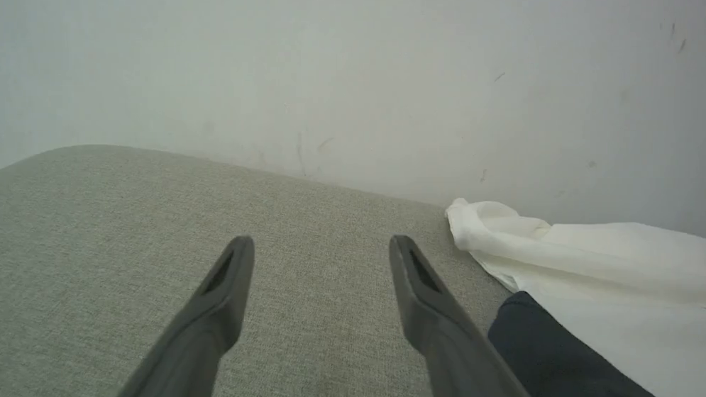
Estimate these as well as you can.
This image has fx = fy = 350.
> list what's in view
A grey fabric-covered surface, a white cloth, a dark piece of material, a scuffed pale wall and two gripper fingers.
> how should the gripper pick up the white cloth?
Pinch a raised fold near its bunched-up end and lift slowly, since it's soft and will sag.
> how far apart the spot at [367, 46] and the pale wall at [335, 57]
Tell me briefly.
Around 4.2 centimetres, point to point.
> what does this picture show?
An open two-finger gripper faces a grey woven-textured surface against a scuffed pale wall, with white cloth and something dark on the right.
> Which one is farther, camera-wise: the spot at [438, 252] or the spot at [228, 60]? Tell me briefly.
the spot at [228, 60]
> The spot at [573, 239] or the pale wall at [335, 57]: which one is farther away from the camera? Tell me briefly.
The pale wall at [335, 57], I'd say.
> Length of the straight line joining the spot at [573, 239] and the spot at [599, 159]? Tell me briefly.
About 22.9 centimetres.
